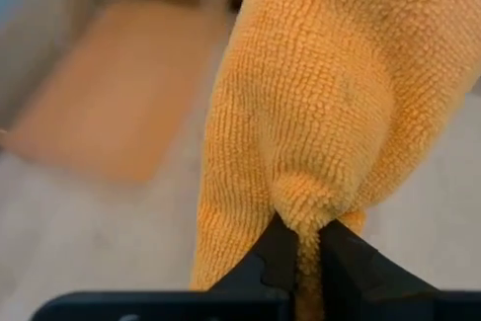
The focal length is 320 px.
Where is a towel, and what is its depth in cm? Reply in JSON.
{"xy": [349, 71], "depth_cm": 9.2}
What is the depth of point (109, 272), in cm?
25.7
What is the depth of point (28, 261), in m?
0.262
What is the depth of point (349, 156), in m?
0.091
